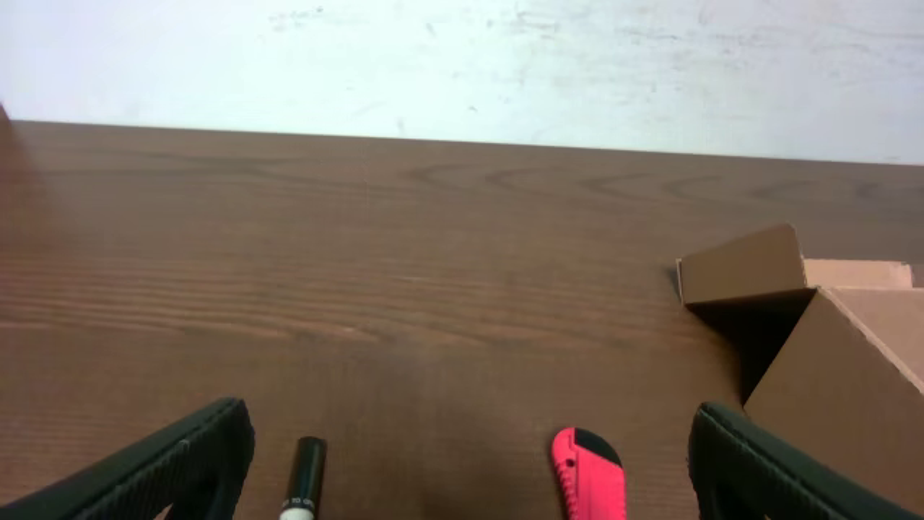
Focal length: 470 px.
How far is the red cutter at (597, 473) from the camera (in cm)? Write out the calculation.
Real size ≈ 3.3 cm
Endpoints: (557, 475), (622, 472)
Size in the image = √((622 - 557)² + (475 - 472)²) = 65 px
Distance from the camera = focal length × real size / size in the image = 470 × 3.3 / 65 = 23.9 cm
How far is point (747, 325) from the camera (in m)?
0.356
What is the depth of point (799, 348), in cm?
24.6
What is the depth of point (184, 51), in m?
0.520
